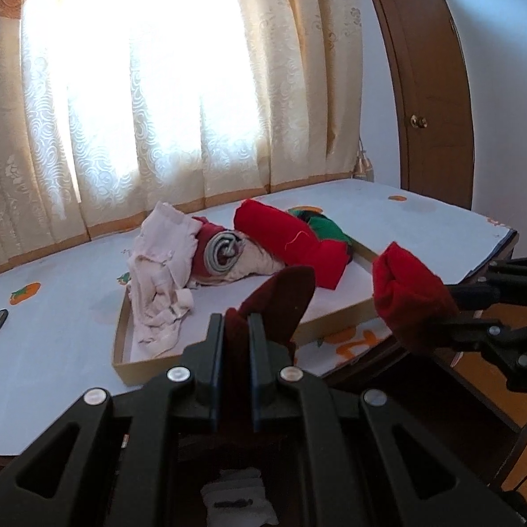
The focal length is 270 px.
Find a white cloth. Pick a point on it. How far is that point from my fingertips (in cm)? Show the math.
Where the fingertips would meet: pixel (235, 324), depth ≈ 13.1 cm
White cloth: pixel (166, 245), depth ≈ 29.1 cm
Ahead = object depth − fingertip depth = 29.1 − 13.1 = 16.0 cm
Right of the fingertips ≈ -7.6 cm
Down from the fingertips ≈ -4.4 cm
Distance = √(ahead² + right² + down²) = √(16.0² + (-7.6)² + (-4.4)²) = 18.3 cm
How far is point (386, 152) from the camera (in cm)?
88.3
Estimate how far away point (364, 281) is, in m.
0.304
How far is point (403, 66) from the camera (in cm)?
76.1
